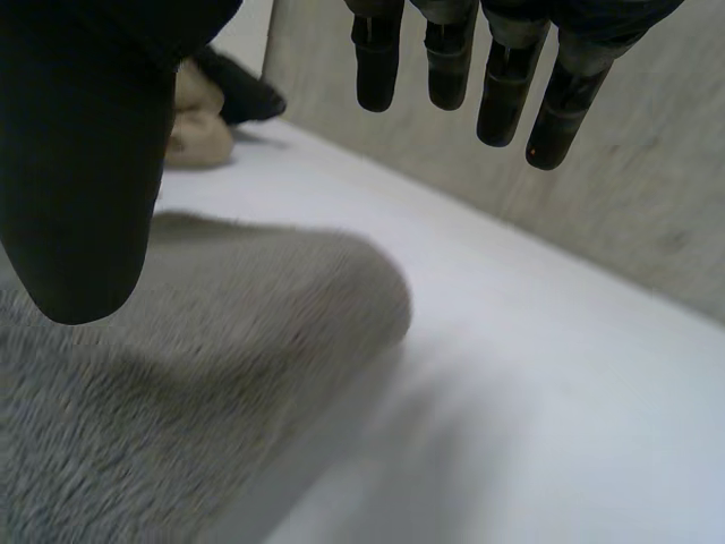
> What's the range from the camera to point (x=227, y=115)? (in cm)
61.8 centimetres
> If I'm looking through this camera, how far away is point (x=718, y=424)? (in cm)
32.4 centimetres
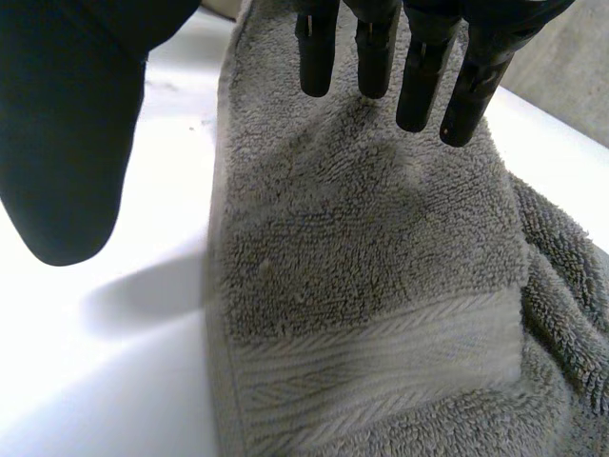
> What's the range from the camera to point (x=549, y=162)? (in cm)
42.5 centimetres
> If I'm looking through this camera, how far away is point (x=497, y=126)? (in cm)
46.0 centimetres
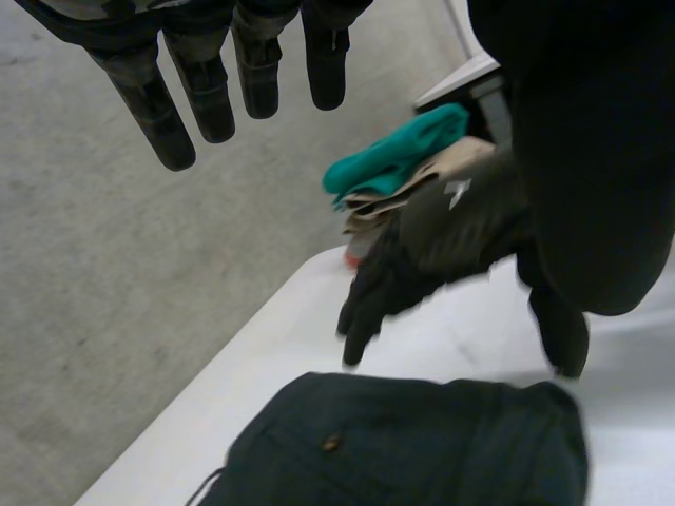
> What's the range from the camera to point (x=310, y=163)? (in cm)
111.1 centimetres
> If I'm looking through this camera, how far away is the garment near (x=421, y=448)? (in cm)
30.0 centimetres
